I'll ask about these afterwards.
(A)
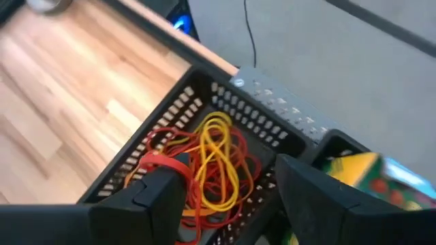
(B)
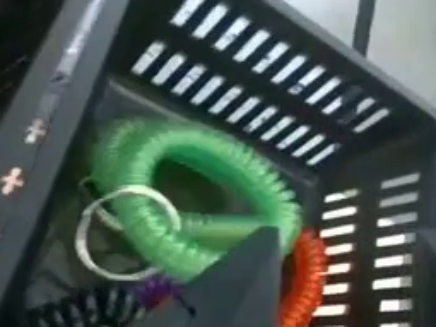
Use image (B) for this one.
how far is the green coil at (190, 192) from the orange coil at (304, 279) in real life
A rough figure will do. I get 2 inches.
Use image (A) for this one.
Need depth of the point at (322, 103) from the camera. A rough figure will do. 46 inches from the camera.
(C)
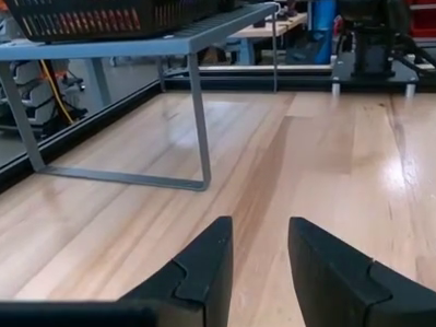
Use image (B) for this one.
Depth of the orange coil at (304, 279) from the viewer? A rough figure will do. 7 inches or so.
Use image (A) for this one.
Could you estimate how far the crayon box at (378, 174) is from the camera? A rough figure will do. About 4 inches.
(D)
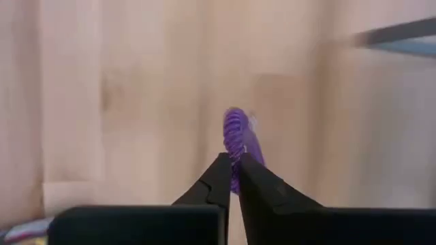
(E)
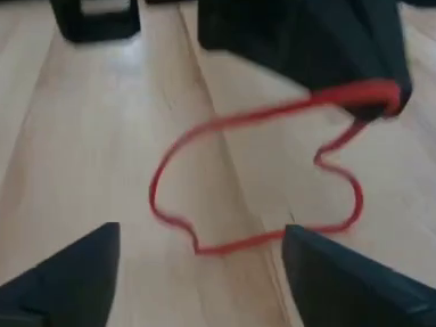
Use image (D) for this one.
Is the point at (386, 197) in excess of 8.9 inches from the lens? yes
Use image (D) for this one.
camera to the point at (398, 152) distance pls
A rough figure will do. 11 inches or so.
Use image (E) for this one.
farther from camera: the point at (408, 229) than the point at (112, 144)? no
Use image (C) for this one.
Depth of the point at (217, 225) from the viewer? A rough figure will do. The camera is 4 inches from the point at (217, 225).
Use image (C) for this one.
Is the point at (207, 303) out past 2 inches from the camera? yes
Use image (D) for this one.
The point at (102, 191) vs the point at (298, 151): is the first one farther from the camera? no
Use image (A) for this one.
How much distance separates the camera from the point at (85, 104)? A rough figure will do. 16 inches or so.
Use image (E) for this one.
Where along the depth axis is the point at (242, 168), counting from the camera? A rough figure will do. I'd say 9 inches.
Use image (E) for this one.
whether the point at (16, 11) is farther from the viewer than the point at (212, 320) yes
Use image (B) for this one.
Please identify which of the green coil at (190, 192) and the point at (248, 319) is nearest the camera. It's the point at (248, 319).
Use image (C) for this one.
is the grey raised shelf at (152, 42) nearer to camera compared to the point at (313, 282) no
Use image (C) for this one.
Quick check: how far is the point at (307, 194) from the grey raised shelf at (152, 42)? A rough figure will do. They're about 7 inches apart.
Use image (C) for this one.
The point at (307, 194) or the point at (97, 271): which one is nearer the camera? Going with the point at (97, 271).
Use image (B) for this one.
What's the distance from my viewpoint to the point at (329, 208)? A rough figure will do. It's about 8 inches away.
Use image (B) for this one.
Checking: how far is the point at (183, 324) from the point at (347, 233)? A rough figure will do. About 5 inches.
